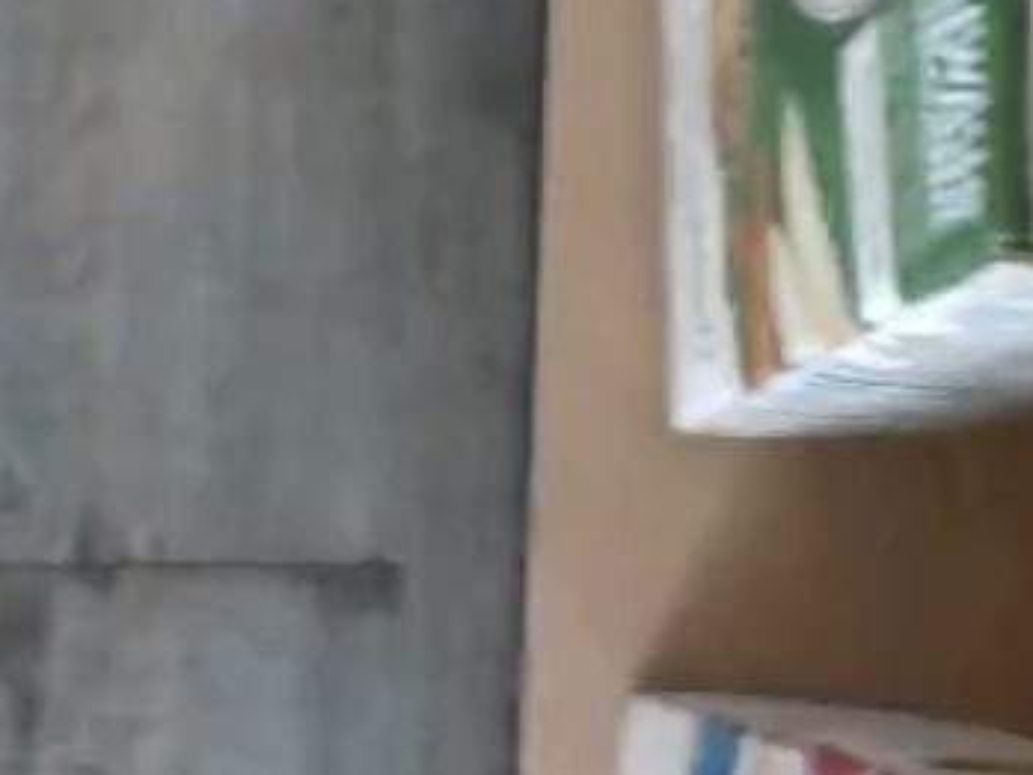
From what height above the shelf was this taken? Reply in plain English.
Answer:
The camera is at 38.6 cm.
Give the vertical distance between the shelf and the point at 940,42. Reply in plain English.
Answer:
It's 19.2 cm up.
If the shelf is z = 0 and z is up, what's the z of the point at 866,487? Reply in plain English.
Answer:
Its height is 0.0 cm.
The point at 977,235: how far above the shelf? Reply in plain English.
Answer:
It's 20.0 cm up.
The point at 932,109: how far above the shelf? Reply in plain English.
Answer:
Its height is 18.9 cm.
